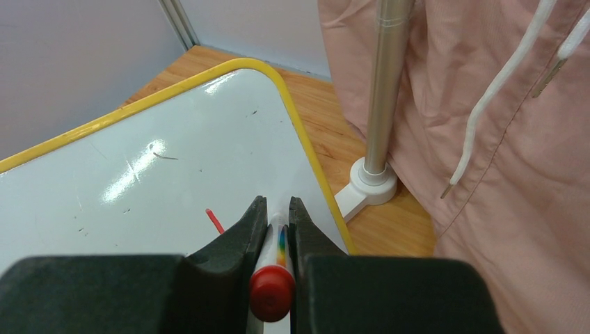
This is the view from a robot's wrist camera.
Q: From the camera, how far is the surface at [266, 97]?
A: Roughly 17.1 cm.
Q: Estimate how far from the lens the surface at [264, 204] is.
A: Its depth is about 13.4 cm.
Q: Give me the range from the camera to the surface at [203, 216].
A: Depth: 17.5 cm.
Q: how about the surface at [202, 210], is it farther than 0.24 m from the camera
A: No.
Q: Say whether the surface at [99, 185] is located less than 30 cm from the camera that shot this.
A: Yes.
